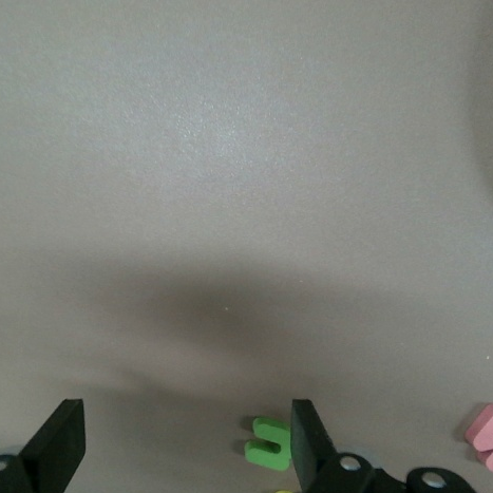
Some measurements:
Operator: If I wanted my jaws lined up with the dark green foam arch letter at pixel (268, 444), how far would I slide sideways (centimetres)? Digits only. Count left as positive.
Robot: -4.0
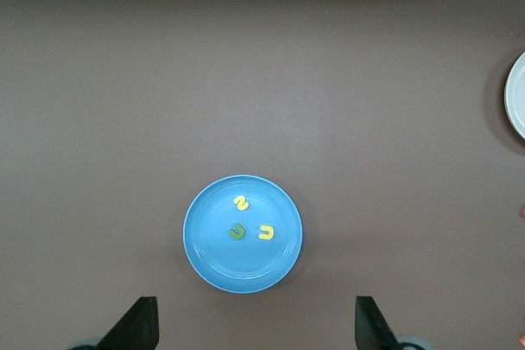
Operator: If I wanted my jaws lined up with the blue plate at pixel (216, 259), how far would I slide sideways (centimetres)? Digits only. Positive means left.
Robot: 9.7
